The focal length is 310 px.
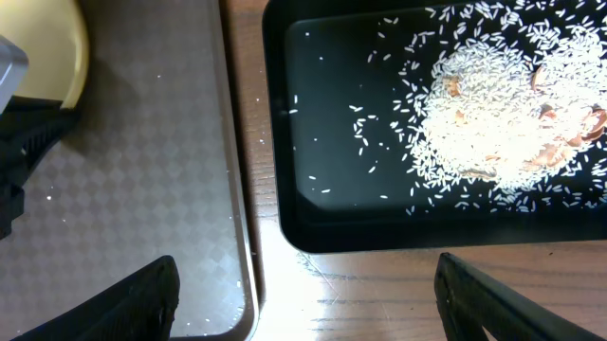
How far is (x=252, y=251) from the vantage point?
0.886ft

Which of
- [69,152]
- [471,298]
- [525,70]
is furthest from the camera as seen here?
[69,152]

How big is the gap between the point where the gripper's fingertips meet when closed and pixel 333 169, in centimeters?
16.6

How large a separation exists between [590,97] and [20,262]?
0.507m

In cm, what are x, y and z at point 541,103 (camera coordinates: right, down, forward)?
(18.5, -5.0, 23.5)

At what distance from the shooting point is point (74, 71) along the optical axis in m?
0.257

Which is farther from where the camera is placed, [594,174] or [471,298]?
[594,174]

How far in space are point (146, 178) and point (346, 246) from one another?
0.590 ft

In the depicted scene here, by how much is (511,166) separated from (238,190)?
222 mm

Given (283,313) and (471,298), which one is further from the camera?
(283,313)

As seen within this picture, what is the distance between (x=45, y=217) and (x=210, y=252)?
15.6cm

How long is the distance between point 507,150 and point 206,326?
29.9cm

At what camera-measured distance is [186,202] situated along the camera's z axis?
267mm

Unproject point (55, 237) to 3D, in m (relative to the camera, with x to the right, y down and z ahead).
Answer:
(-0.226, 0.063, 0.280)

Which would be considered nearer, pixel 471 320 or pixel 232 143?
pixel 471 320

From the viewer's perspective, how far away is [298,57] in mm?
246

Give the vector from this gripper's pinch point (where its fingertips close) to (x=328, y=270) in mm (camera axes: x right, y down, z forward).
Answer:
(25, 54, 174)

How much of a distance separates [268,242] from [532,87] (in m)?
0.245

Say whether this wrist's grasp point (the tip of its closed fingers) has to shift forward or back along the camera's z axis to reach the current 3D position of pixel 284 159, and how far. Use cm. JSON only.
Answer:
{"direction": "forward", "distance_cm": 15.7}

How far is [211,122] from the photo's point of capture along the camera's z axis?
25.7cm

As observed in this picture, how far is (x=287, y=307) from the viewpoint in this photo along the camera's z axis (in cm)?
27.5

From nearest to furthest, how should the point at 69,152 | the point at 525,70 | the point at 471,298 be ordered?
the point at 471,298 < the point at 525,70 < the point at 69,152

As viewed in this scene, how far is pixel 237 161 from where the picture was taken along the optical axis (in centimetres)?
25.8

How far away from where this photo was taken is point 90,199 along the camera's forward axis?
0.273 meters

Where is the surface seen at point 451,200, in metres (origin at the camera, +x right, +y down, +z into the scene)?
(0.124, 0.026, 0.251)

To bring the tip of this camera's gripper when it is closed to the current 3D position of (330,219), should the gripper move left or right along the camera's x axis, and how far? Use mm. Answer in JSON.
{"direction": "right", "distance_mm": 25}

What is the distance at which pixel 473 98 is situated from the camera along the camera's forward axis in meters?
0.238
